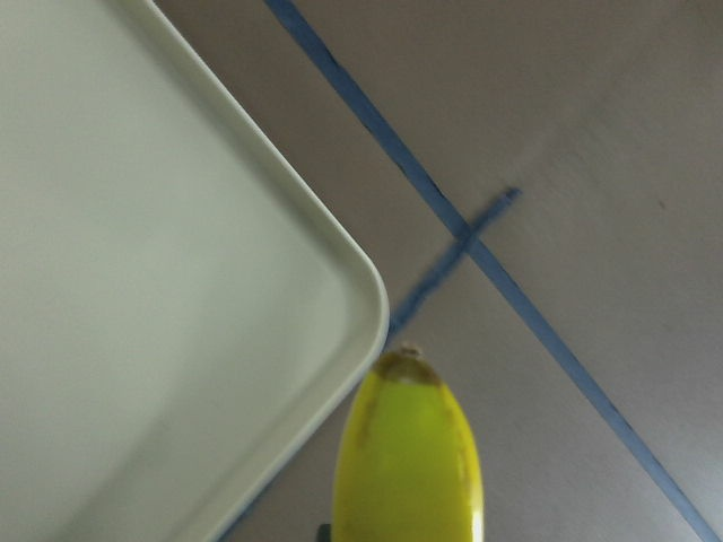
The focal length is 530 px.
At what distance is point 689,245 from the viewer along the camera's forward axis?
0.299 m

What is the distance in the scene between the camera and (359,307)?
0.797ft

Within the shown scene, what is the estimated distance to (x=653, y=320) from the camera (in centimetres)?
29.4

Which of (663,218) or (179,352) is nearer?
(179,352)

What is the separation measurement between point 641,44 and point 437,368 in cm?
20.5

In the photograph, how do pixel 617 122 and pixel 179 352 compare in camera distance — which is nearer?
pixel 179 352

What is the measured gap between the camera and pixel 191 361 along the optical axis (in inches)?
8.75

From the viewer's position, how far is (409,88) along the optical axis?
0.248 metres

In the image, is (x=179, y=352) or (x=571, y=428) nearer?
(x=179, y=352)

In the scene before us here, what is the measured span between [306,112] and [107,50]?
0.084 metres

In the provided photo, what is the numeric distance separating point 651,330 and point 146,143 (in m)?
0.275

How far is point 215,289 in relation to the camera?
0.737ft

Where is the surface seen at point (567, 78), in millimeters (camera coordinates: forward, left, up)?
(271, -106, 101)

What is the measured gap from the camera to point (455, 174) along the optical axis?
0.836 feet

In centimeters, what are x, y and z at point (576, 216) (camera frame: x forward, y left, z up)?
(27.4, -11.2, 3.0)

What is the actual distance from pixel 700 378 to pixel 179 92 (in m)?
0.320

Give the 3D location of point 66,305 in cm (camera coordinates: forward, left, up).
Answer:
(20.7, 11.7, -1.2)

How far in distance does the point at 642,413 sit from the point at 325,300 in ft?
0.635

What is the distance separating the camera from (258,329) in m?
0.230

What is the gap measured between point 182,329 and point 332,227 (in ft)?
0.256

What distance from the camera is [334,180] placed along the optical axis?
240 millimetres
